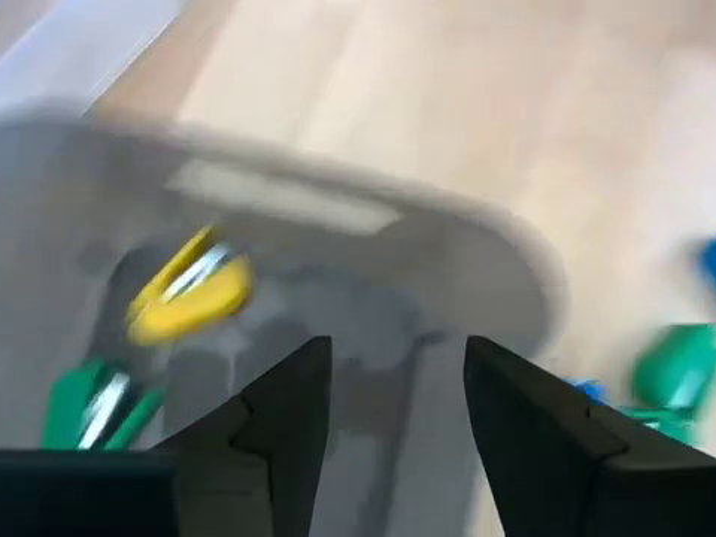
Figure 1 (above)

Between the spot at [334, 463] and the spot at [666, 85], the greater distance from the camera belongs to the spot at [666, 85].
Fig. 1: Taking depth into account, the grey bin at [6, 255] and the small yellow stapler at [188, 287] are 3 inches apart.
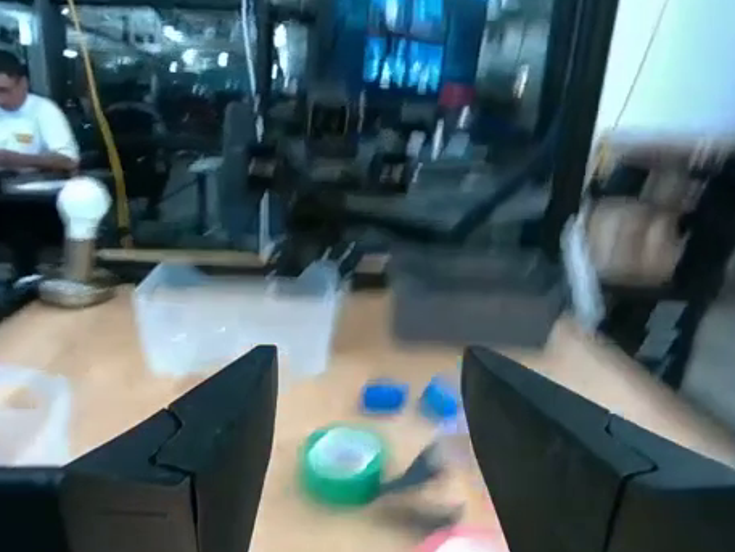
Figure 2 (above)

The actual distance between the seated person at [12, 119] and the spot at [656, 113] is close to 125 inches.
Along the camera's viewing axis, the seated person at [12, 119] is 83 inches out.
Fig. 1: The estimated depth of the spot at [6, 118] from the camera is 7 inches.
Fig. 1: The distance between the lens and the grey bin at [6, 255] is 7 inches.
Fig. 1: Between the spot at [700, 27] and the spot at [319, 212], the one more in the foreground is the spot at [319, 212].
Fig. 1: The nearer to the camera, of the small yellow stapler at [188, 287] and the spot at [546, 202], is the small yellow stapler at [188, 287].
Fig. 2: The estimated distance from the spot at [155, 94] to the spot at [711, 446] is 128 inches.
